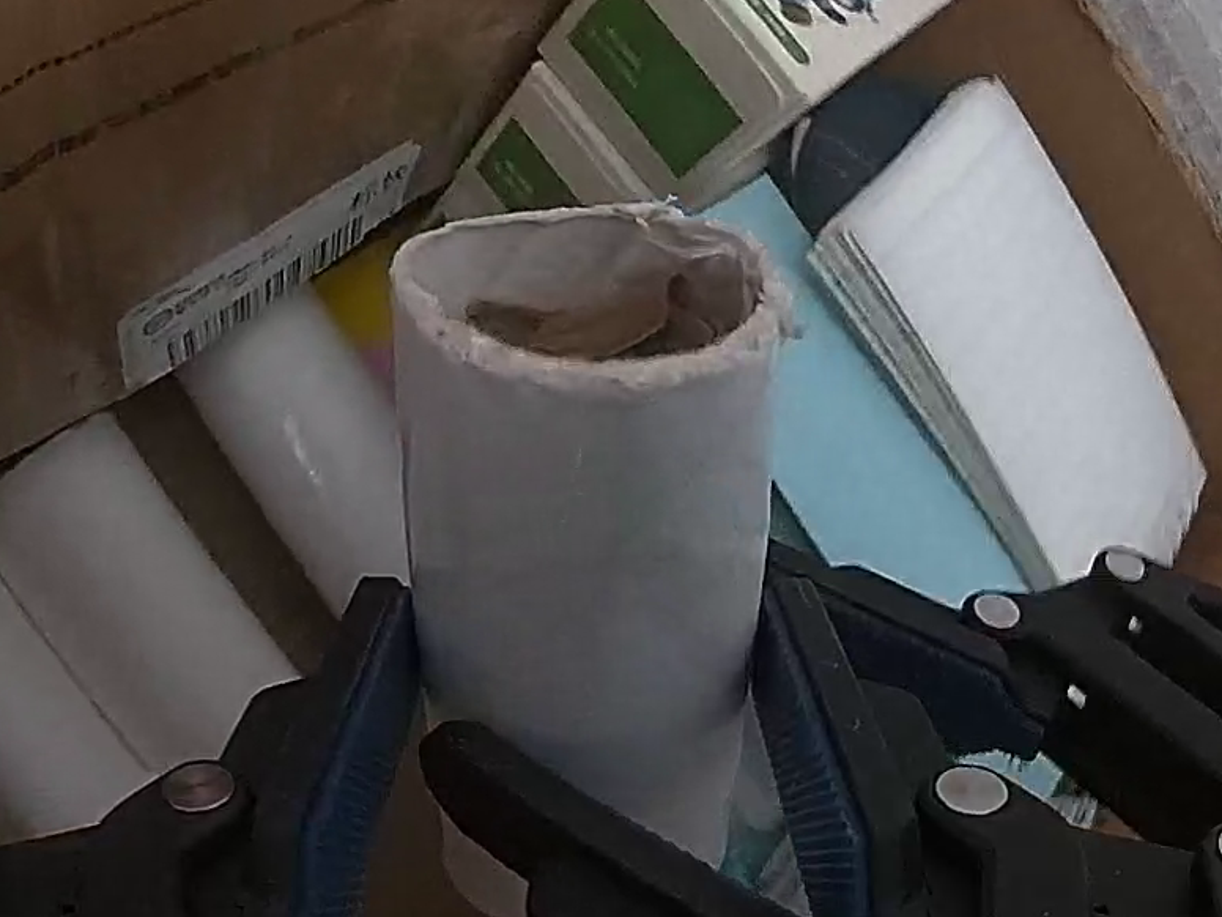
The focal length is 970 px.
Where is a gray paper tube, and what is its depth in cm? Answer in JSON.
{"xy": [581, 478], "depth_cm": 8.9}
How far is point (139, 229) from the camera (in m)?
0.142
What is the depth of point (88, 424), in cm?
20.3
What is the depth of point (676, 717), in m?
0.103
